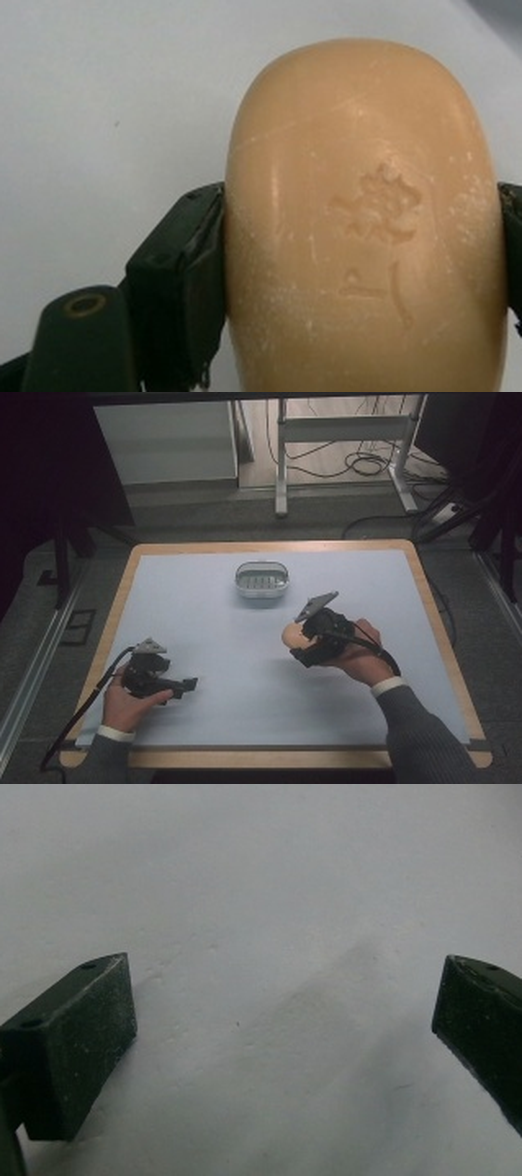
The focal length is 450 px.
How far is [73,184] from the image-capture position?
0.628ft

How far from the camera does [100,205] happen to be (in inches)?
7.43

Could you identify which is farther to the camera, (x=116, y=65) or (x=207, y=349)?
(x=116, y=65)

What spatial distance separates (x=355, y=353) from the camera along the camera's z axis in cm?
7.1

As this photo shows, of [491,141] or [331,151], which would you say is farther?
[491,141]

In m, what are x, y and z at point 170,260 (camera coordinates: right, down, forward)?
(-0.014, 0.010, 0.071)

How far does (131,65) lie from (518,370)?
208mm

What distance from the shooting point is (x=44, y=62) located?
0.682 ft

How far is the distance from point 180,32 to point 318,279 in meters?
0.170

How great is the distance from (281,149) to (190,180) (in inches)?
4.47

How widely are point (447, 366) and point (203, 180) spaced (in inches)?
5.35

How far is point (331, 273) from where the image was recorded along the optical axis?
0.074 meters

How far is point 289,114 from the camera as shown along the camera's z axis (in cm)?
8.3

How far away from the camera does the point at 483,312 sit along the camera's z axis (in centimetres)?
7.4

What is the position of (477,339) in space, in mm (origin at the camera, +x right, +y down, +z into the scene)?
(37, 25, 73)

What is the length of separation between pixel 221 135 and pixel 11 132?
0.279 ft

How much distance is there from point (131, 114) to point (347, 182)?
0.145m

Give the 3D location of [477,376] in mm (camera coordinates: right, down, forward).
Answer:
(37, 31, 73)

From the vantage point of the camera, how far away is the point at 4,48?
8.26 inches

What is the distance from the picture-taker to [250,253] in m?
0.081

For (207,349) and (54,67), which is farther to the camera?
(54,67)
